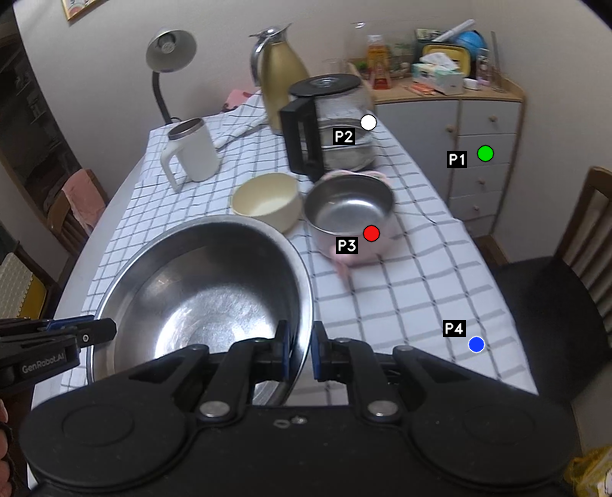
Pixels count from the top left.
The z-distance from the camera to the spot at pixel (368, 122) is 43.6 cm.
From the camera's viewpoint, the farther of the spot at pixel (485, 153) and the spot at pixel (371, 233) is the spot at pixel (485, 153).
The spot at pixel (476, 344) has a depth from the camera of 26.8 cm.
